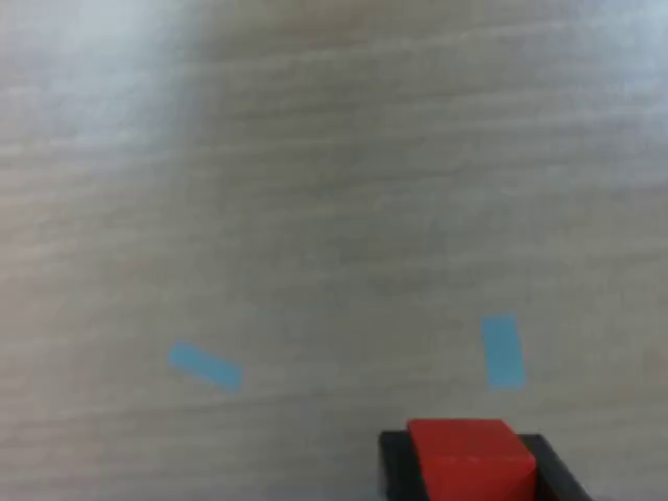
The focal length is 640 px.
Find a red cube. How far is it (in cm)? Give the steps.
Position in the image: (474, 459)
Edge pixels: (419, 460), (534, 460)
Size in the image = 534 − 419 = 115 px
Actual size ≈ 2.4 cm
Depth = focal length × actual size / size in the image = 640 × 2.4 / 115 = 13.4 cm
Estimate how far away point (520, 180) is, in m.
0.190
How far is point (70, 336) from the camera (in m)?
0.199
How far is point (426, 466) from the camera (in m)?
0.135
